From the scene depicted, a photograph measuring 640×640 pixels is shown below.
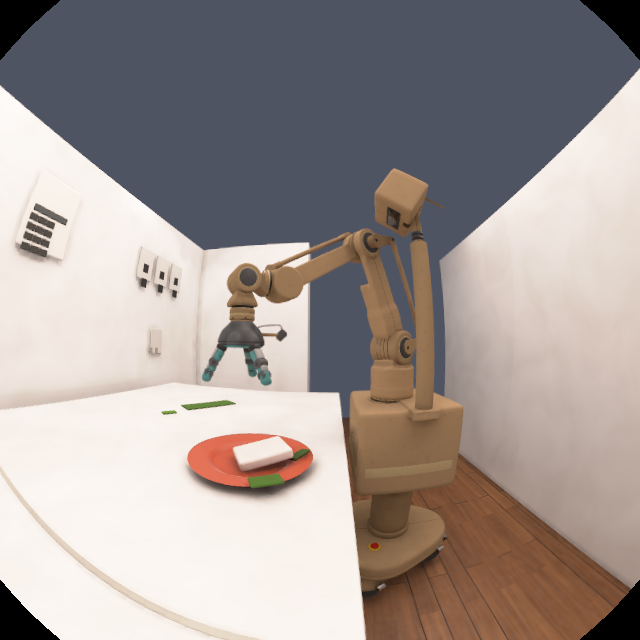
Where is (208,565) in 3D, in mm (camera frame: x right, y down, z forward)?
(-143, 314, 182)

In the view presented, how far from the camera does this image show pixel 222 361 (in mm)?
2076

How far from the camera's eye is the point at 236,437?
0.641 meters

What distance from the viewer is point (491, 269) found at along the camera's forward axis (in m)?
1.507

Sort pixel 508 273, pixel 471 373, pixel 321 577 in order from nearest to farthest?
pixel 321 577, pixel 508 273, pixel 471 373

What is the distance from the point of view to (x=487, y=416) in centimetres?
148.6

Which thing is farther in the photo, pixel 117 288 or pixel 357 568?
pixel 117 288

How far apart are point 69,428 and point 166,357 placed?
4.158 feet

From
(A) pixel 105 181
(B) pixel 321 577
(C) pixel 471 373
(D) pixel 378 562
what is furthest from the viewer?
(C) pixel 471 373

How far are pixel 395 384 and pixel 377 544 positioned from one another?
2.103 feet

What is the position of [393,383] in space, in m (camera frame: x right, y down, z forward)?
(0.235, 0.203, 0.752)

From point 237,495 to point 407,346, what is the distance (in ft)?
2.140

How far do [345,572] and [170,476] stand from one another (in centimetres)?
40.4

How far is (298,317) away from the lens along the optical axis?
208.2 cm

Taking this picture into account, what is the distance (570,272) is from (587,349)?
383mm

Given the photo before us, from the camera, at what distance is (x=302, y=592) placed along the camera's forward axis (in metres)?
0.159

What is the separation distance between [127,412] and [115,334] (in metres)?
0.639

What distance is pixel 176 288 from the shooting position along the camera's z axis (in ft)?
5.754

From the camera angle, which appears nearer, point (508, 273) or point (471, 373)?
point (508, 273)

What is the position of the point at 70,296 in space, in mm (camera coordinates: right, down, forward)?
(-1223, -115, 773)

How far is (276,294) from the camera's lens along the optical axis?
0.573 m

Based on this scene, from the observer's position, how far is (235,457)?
1.685 feet
